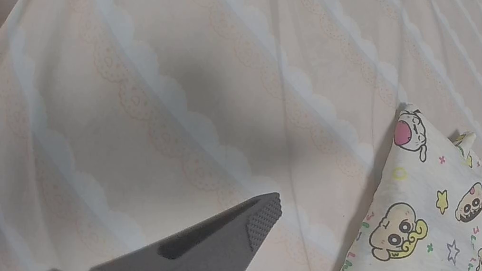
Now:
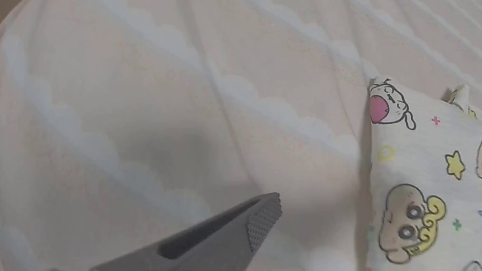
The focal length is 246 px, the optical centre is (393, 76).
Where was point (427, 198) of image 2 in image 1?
[417, 220]
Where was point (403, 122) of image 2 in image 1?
[418, 152]
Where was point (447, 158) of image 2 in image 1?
[438, 193]
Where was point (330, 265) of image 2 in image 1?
[322, 239]
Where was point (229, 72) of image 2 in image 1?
[294, 65]
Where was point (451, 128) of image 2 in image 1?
[450, 170]
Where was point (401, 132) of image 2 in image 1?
[415, 160]
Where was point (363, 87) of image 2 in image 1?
[392, 109]
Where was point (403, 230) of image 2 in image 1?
[392, 237]
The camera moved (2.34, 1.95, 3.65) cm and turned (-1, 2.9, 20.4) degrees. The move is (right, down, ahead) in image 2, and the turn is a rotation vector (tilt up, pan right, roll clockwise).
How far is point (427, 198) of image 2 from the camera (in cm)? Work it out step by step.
Match in image 1: (417, 220)
Lens distortion: too large to triangulate
Depth by eye ~ 14.5 cm
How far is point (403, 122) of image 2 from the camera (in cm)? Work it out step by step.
Match in image 1: (418, 152)
Lens distortion: small
Without the rotation = (418, 152) rotated by (1, -2.9, -20.4) degrees = (429, 136)
Shift in x = 429 - 403 = 26 px
Pixels from centre = 429 - 393 = 36 px
Depth = (focal length * move right - pixels from centre * move ahead) / shift = (246 * 2.34 - 36 * 3.65) / 26 = (575.64 - 131.4) / 26 = 444.24 / 26 = 17.1 cm
